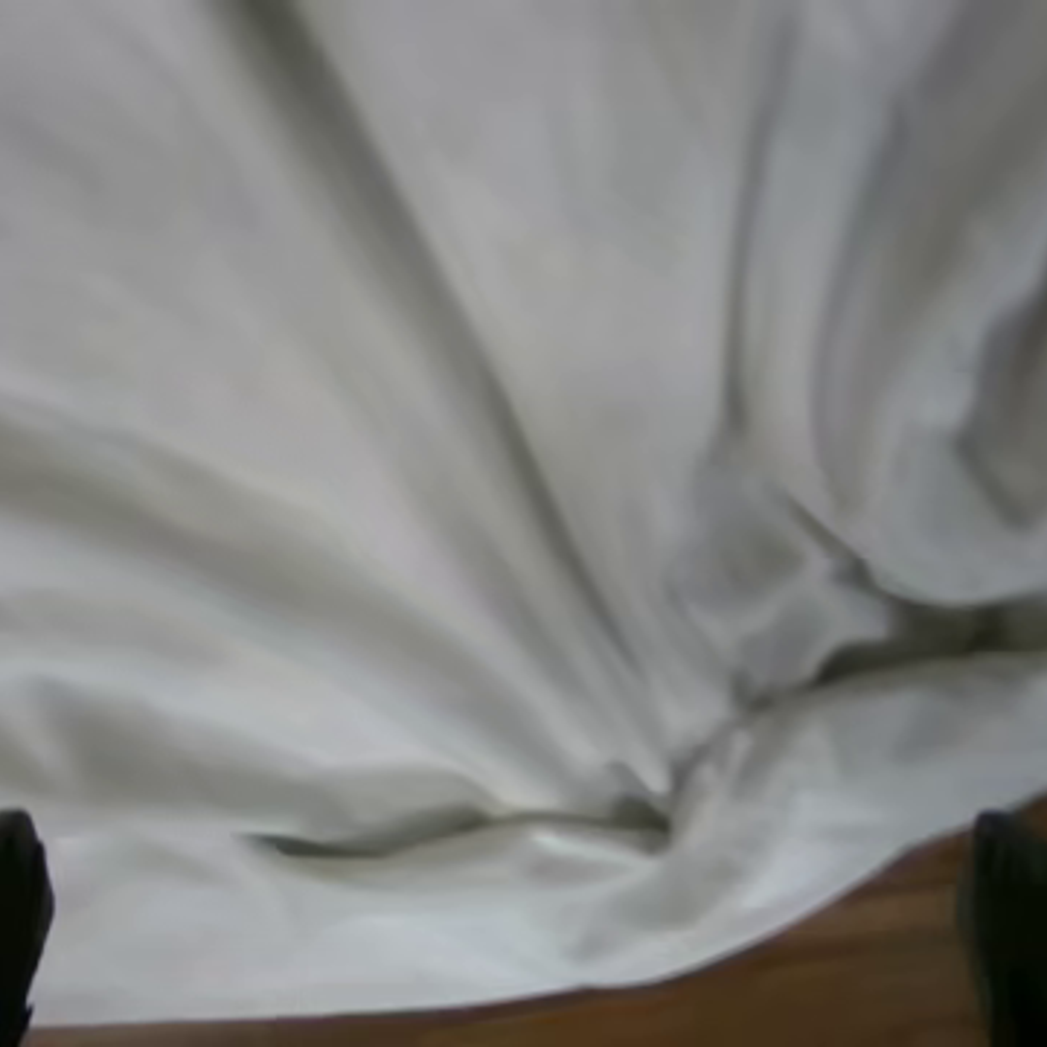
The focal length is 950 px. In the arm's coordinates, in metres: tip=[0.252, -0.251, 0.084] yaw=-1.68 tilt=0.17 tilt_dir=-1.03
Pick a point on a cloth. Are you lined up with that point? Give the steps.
Cloth: pixel (492, 460)
Where the gripper would land: (442, 530)
Gap right in the image ~ 0.010 m
Gap up in the image ~ 0.014 m
Image right, in the arm's axes = (cos(yaw), sin(yaw)) = (cos(-1.68), sin(-1.68)) = (-0.109, -0.994)
Image up, in the arm's axes = (-sin(yaw), cos(yaw)) = (0.994, -0.109)
Move = gap right * image right + gap up * image up = 0.010 * (-0.109, -0.994) + 0.014 * (0.994, -0.109) = (0.013, -0.011) m
Goal = tip + move = (0.252, -0.251) + (0.013, -0.011) = (0.265, -0.262) m
Distance to move = sqrt(0.013**2 + (-0.011)**2) = 0.017 m
Lined up (within 0.02 m)? 0.017 < 0.02, so yes
